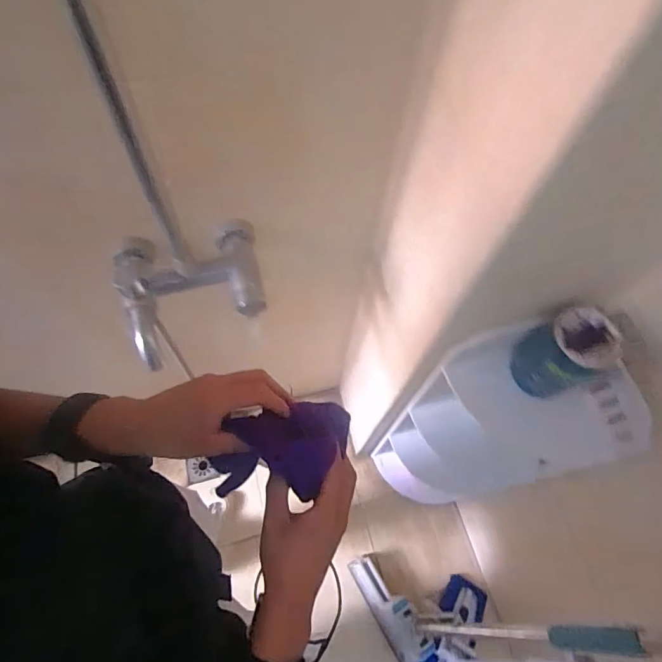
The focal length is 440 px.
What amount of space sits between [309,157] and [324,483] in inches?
18.64

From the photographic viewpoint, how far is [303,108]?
57.8cm

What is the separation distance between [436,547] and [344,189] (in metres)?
1.07

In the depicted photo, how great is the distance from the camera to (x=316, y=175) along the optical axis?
0.68m

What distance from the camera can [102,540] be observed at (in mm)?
513

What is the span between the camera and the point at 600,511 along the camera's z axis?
2.402 feet

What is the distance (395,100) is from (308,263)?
32.6 cm

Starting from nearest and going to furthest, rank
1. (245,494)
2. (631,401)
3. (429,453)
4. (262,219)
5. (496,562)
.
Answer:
(631,401) → (262,219) → (429,453) → (496,562) → (245,494)

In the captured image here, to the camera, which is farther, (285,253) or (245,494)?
(245,494)

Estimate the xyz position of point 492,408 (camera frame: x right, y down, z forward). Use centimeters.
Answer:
(30.4, 14.5, 82.7)

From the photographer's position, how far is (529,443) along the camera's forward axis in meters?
0.82

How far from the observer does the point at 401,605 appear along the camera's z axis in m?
1.12

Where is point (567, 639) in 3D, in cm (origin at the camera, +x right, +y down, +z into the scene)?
(34.8, 45.3, 64.5)

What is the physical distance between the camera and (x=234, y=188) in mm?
695

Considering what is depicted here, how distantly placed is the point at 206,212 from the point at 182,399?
0.42m

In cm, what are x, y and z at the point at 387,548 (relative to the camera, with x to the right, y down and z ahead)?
(16.4, 63.4, 128.3)

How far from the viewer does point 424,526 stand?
4.274 feet

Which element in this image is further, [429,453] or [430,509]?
[430,509]

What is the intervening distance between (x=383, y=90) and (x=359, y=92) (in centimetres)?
3.1

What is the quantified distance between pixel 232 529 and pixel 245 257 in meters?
0.95

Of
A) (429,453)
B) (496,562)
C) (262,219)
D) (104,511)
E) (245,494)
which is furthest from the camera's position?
(245,494)

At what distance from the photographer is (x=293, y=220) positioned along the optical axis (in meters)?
0.75
